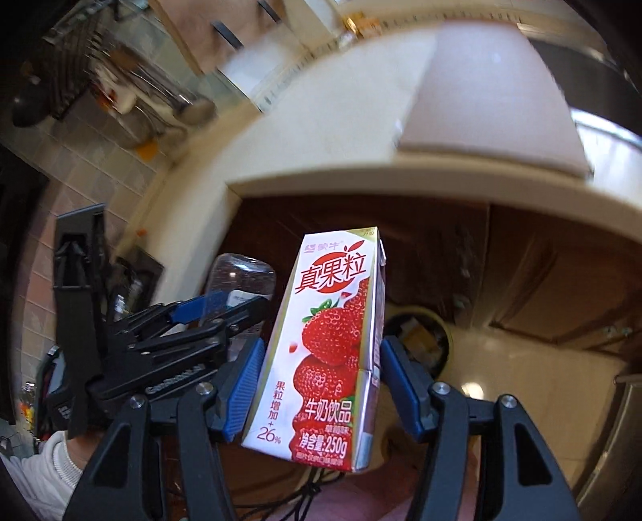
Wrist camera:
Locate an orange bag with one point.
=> Not visible.
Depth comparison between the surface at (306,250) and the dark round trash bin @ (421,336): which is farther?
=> The dark round trash bin @ (421,336).
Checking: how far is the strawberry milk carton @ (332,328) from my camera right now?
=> 11 cm.
